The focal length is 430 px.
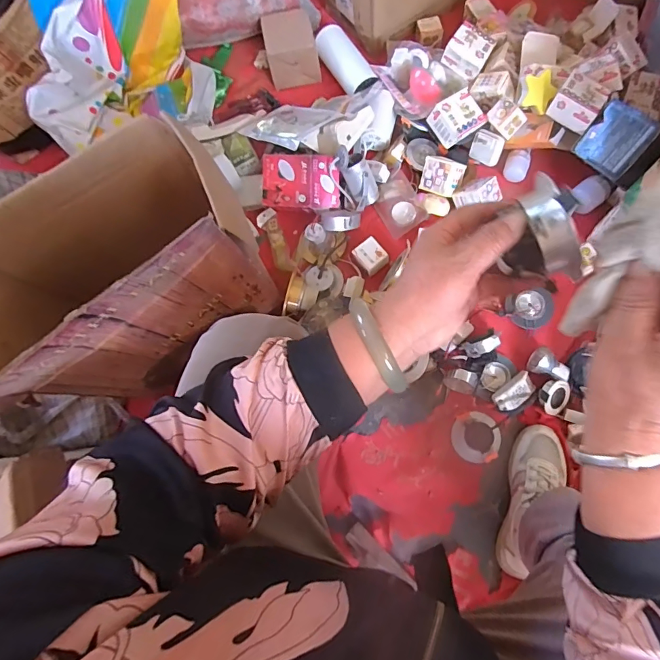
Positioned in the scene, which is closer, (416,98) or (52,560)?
(52,560)

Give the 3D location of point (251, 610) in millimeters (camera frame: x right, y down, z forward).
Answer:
(-41, 156, 260)

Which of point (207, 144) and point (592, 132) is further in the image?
point (207, 144)

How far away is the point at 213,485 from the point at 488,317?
2.196 feet

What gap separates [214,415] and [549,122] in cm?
84.5

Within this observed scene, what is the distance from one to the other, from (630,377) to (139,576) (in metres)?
0.28

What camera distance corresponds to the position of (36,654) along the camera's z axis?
18.2 cm

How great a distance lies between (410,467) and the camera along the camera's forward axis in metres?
0.79

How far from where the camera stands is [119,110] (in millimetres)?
975

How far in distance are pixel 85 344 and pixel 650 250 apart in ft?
1.76

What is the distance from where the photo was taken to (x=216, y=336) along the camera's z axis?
1.362 feet

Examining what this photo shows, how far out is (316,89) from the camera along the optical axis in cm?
99.6

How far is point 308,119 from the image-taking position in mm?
854

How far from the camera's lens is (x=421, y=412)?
2.651 feet

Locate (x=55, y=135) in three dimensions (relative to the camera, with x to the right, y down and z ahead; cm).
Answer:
(-56.1, -40.8, 94.7)

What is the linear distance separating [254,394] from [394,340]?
0.10 meters

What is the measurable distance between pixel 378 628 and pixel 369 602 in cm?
1.9

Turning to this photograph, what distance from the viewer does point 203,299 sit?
632 mm

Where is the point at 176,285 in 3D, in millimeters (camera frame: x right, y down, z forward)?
(-180, -56, 542)

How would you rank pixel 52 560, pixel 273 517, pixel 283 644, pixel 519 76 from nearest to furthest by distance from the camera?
pixel 52 560 → pixel 283 644 → pixel 273 517 → pixel 519 76

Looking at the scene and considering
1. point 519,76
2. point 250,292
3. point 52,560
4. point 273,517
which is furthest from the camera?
point 519,76

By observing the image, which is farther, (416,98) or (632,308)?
(416,98)

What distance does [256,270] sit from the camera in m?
0.70
